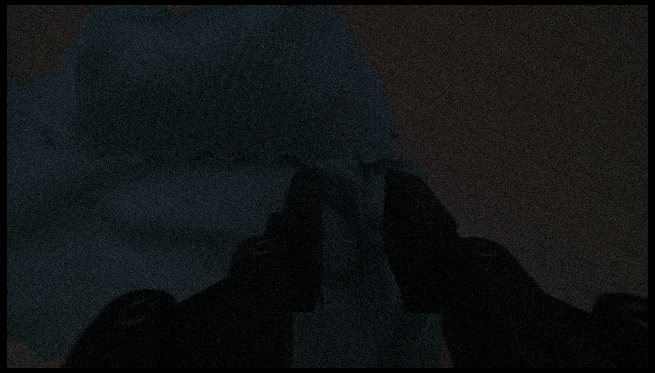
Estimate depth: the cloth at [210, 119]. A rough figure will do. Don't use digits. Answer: One hundred four millimetres.
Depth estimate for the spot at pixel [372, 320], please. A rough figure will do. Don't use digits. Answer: Ninety-eight millimetres.
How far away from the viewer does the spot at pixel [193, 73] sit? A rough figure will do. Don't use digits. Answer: Ninety-six millimetres.
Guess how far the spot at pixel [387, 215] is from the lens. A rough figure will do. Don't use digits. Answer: Ninety-four millimetres.
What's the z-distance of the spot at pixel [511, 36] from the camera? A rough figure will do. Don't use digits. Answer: One hundred seventy-one millimetres.
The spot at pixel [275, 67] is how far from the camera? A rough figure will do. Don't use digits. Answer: One hundred fifteen millimetres.
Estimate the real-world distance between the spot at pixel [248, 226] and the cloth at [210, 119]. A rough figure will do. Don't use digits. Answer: Thirty-six millimetres.
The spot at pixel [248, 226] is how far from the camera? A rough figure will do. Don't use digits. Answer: One hundred one millimetres.
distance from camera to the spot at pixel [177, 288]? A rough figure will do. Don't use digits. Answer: Ninety-six millimetres.
